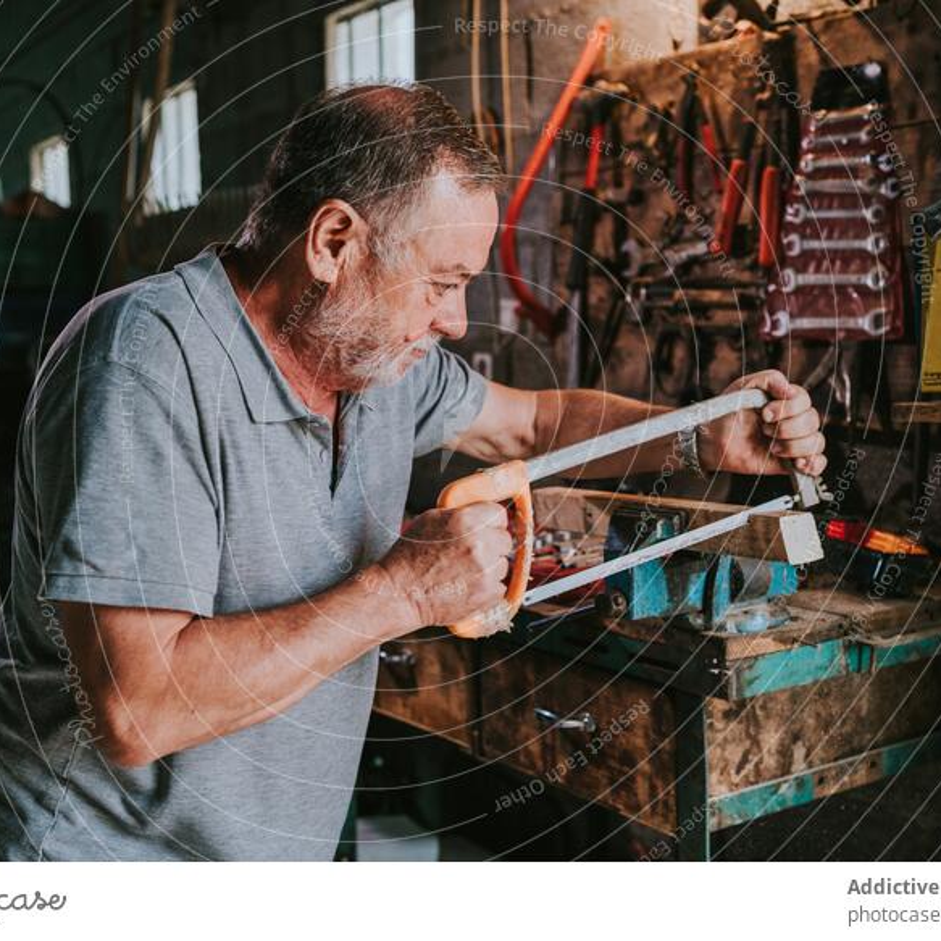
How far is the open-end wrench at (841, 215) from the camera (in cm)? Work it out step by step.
Edges: (784, 213), (884, 213)
Actual size across the line of sight ≈ 17.5 cm
Size in the image = 884 − 784 = 100 px
Focal length ≈ 1070 px
Distance = focal length × actual size / size in the image = 1070 × 17.5 / 100 = 187.2 cm
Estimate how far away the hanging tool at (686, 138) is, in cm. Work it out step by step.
Edges: (690, 74), (683, 199)
Actual size across the line of sight ≈ 24.9 cm
Size in the image = √((690 − 683)² + (199 − 74)²) = 125 px
Distance = focal length × actual size / size in the image = 1070 × 24.9 / 125 = 213.1 cm
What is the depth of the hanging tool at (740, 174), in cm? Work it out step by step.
Edges: (761, 109), (718, 256)
Actual size across the line of sight ≈ 29.1 cm
Size in the image = √((761 − 718)² + (256 − 109)²) = 153 px
Distance = focal length × actual size / size in the image = 1070 × 29.1 / 153 = 203.5 cm
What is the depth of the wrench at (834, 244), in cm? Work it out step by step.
Edges: (782, 245), (888, 244)
Actual size across the line of sight ≈ 18.6 cm
Size in the image = √((888 − 782)² + (245 − 244)²) = 106 px
Distance = focal length × actual size / size in the image = 1070 × 18.6 / 106 = 187.8 cm
